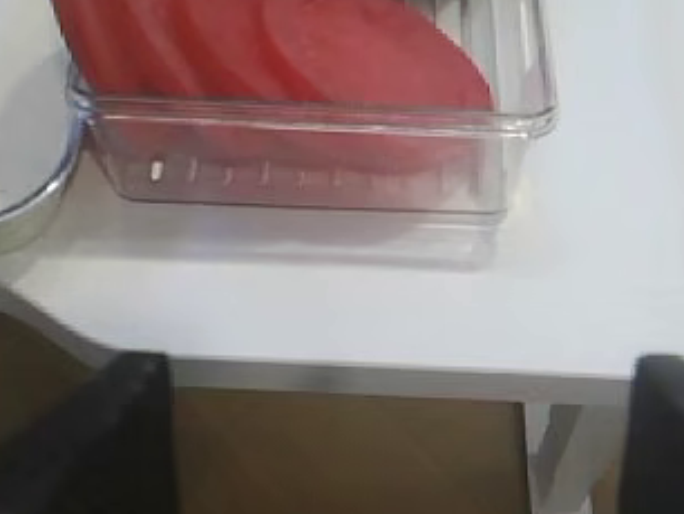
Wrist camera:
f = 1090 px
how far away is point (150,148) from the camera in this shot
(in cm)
~30.7 cm
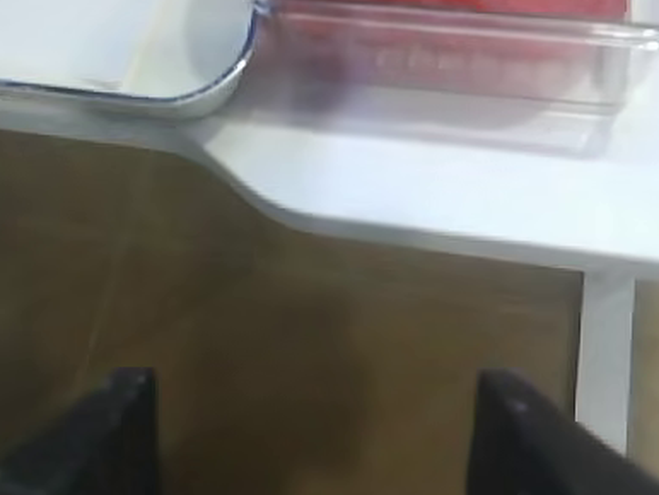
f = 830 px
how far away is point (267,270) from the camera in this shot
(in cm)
~107.0 cm
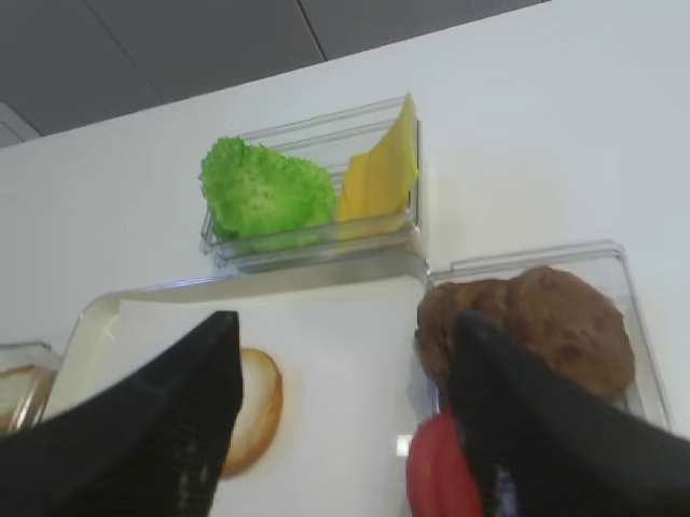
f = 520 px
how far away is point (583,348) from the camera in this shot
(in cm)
~32.5 cm
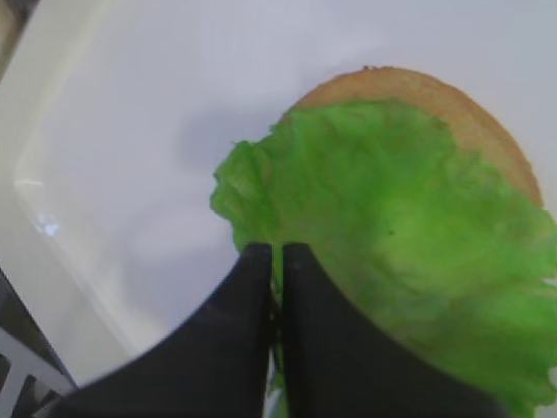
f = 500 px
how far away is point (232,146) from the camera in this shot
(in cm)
~20.9 cm
